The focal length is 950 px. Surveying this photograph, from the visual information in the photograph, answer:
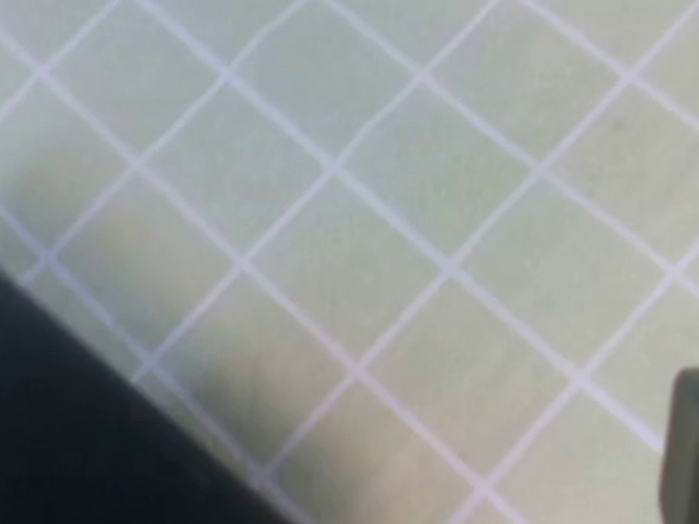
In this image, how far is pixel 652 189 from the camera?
28.4cm

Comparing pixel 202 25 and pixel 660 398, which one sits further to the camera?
pixel 202 25

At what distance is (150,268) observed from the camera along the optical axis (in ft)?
0.999

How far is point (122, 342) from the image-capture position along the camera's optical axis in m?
0.295

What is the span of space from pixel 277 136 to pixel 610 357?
5.02 inches

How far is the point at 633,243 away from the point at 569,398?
51 millimetres

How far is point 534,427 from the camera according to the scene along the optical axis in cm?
26.8

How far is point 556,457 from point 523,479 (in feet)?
0.036

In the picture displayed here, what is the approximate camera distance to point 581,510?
0.259 metres

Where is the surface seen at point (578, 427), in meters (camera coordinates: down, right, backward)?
(0.046, 0.064, -0.266)

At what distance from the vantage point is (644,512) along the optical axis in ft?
0.840

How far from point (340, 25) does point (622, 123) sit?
10.1cm

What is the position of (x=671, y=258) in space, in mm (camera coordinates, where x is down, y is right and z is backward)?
(-1, 94, -276)

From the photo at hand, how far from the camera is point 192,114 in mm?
324

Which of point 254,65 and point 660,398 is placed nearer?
point 660,398

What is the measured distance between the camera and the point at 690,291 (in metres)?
0.272
